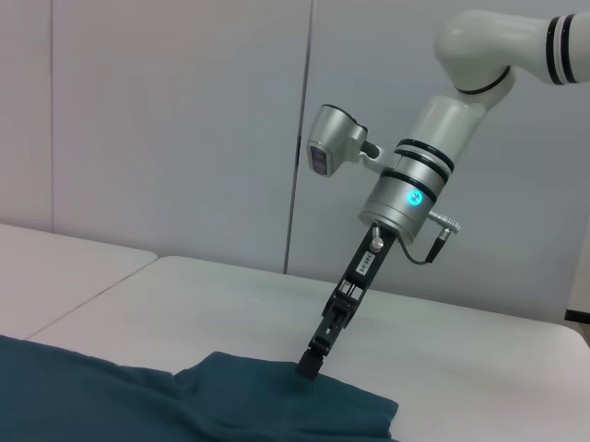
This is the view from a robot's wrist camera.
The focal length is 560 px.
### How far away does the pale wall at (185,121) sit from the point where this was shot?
32.3 in

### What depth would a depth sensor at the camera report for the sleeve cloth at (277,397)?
19.5 in

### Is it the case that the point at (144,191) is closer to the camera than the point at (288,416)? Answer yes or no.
no

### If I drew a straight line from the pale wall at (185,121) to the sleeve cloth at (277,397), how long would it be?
18.3 in

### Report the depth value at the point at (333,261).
32.2 in

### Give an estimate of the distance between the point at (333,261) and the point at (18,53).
22.2 in

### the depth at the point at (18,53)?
33.5 in

